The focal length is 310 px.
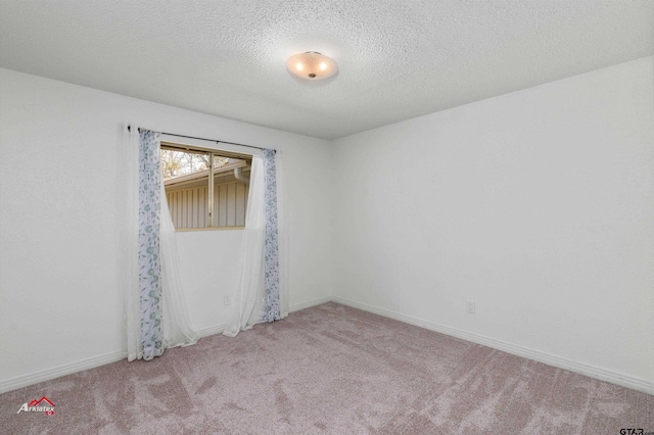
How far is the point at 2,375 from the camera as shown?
2.29m

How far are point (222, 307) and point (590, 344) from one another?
11.3 feet

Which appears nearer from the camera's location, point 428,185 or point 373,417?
point 373,417

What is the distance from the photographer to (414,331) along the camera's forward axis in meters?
3.40

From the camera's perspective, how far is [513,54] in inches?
85.7

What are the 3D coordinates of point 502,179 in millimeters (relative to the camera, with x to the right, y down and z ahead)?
(1659, -363, 2914)

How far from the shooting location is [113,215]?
9.15 feet

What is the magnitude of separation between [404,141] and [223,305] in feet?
9.40

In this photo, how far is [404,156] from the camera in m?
3.72

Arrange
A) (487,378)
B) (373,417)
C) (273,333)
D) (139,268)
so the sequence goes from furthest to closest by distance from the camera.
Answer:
1. (273,333)
2. (139,268)
3. (487,378)
4. (373,417)

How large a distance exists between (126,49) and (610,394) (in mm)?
4115

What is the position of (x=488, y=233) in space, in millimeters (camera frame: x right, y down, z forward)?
(1587, 155, 3016)

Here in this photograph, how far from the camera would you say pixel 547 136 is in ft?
8.66

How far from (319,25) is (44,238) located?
2.66m

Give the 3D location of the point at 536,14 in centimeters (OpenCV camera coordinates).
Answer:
(119, -115, 175)

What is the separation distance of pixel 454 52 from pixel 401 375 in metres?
2.46

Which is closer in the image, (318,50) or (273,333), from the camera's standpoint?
(318,50)

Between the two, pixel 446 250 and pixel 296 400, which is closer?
pixel 296 400

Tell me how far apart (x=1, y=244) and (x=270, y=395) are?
231 cm

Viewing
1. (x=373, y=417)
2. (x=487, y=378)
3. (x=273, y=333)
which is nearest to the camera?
(x=373, y=417)

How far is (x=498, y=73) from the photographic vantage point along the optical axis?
2461 millimetres

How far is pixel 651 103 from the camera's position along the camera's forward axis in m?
2.21

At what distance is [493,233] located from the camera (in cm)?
299
